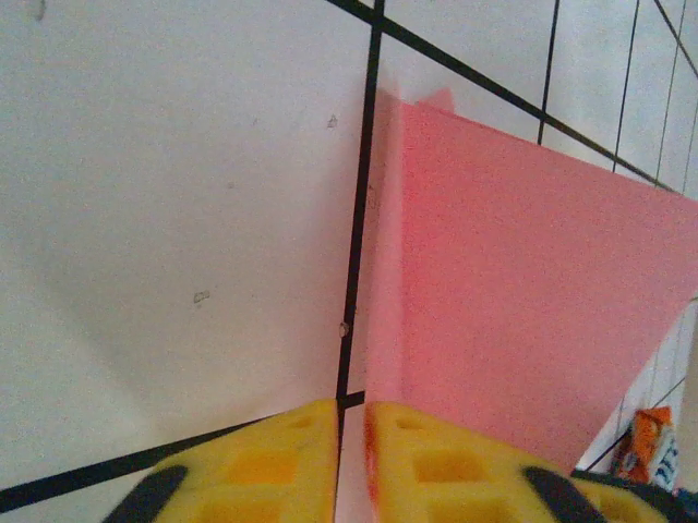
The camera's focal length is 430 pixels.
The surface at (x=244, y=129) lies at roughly 88 millimetres from the camera.
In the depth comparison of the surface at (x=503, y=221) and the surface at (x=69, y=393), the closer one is the surface at (x=69, y=393).
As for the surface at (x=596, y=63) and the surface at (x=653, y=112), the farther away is the surface at (x=653, y=112).
